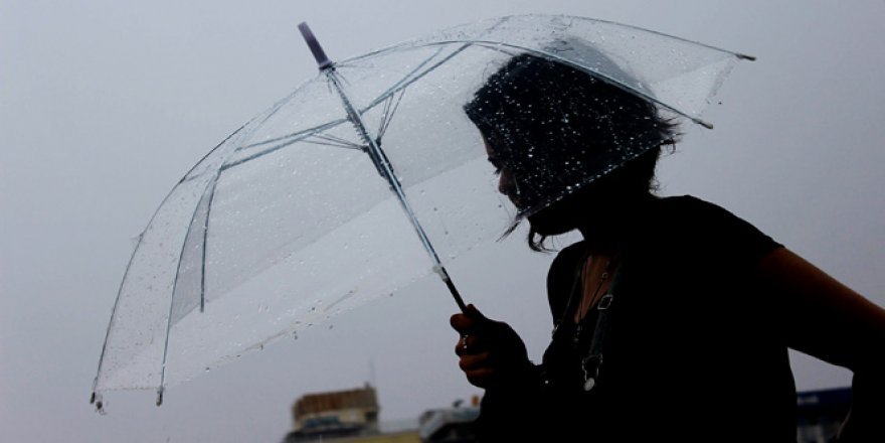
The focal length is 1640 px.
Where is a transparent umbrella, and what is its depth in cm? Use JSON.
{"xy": [359, 191], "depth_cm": 202.4}
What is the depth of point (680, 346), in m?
1.726
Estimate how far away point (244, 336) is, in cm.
202.0
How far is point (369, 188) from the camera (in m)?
2.020
